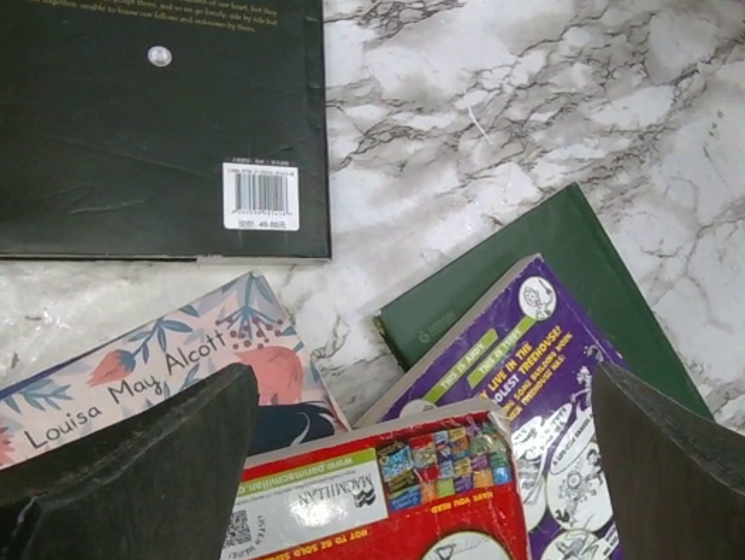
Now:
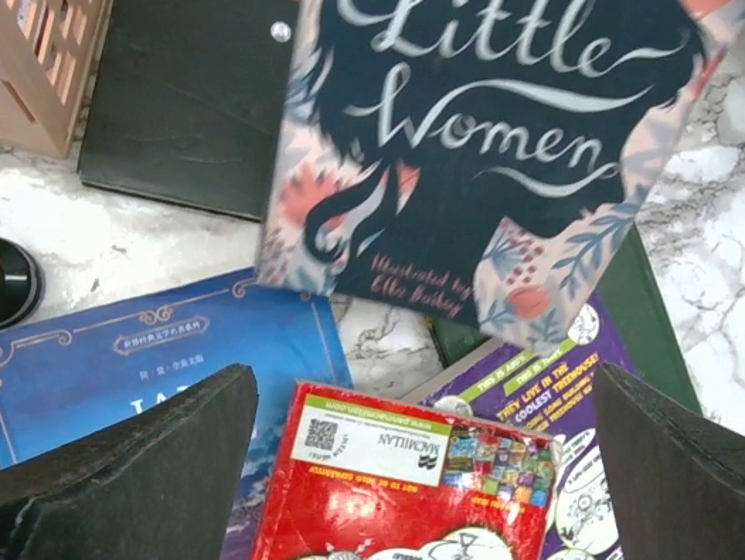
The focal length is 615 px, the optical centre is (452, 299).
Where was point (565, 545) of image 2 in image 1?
[563, 527]
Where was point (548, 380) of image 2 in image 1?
[513, 363]
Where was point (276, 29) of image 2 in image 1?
[154, 54]
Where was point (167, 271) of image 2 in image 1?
[91, 330]
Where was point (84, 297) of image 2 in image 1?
[4, 375]
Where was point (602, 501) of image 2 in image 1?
[592, 475]
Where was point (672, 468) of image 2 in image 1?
on the gripper
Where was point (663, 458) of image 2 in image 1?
on the gripper
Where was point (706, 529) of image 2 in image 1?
on the gripper
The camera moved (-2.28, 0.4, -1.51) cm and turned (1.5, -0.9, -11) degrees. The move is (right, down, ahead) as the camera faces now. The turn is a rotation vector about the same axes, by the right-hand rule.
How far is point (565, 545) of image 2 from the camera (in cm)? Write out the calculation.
Match in image 1: (563, 527)
Lens distortion: small
With the camera's turn undone = (563, 527) rotated by (-1.5, 0.9, 11) degrees = (526, 564)
Shift in x = 526 − 565 = -39 px
Pixels from centre = 526 − 452 = 74 px
Depth = (focal length × move right − pixels from centre × move ahead) / shift = (615 × (-2.28) − 74 × (-1.51)) / (-39) = (-1402.2 − (-111.74)) / (-39) = -1290.46 / (-39) = 33.1 cm
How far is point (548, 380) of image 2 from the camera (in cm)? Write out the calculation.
Match in image 1: (513, 363)
Lens distortion: small
With the camera's turn undone = (513, 363) rotated by (-1.5, 0.9, 11) degrees = (508, 391)
Shift in x = 508 − 548 = -40 px
Pixels from centre = 508 − 452 = 56 px
Depth = (focal length × move right − pixels from centre × move ahead) / shift = (615 × (-2.28) − 56 × (-1.51)) / (-40) = (-1402.2 − (-84.56)) / (-40) = -1317.64 / (-40) = 32.9 cm
